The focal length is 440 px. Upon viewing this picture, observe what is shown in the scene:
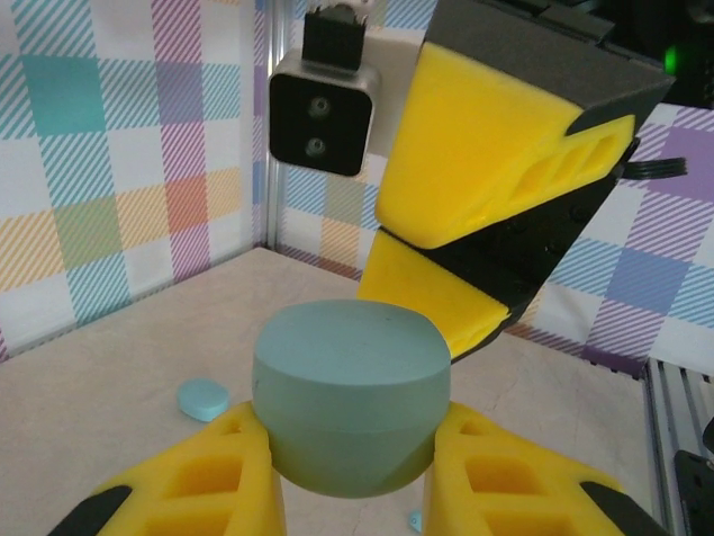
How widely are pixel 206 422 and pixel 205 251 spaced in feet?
1.346

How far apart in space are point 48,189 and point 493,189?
2.020 feet

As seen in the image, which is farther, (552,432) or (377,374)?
(552,432)

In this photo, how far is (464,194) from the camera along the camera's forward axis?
3.29 inches

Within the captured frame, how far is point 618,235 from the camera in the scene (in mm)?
664

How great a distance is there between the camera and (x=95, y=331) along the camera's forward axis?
59.7 centimetres

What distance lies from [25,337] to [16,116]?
273 mm

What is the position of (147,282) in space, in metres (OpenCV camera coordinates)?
(-0.342, 0.023, 0.713)

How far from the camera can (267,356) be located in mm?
77

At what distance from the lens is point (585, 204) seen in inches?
5.69

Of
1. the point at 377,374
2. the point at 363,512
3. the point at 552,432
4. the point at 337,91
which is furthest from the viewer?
the point at 552,432

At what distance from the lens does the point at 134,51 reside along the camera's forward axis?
1.932 ft

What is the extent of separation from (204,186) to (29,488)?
0.513 metres

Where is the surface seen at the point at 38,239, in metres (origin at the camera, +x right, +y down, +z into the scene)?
(-0.398, -0.036, 0.540)

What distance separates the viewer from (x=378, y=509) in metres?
0.407

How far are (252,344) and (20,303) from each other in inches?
11.50

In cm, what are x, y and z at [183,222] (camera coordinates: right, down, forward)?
(-29.6, -7.8, 74.8)

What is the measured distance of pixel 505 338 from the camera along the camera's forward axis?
0.701m

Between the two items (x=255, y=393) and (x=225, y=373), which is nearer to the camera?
(x=255, y=393)

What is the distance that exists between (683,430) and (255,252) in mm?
733

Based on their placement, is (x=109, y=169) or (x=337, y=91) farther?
(x=109, y=169)

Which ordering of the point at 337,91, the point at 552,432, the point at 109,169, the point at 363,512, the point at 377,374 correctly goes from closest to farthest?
the point at 377,374 → the point at 337,91 → the point at 363,512 → the point at 552,432 → the point at 109,169

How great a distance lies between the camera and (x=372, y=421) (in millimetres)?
70
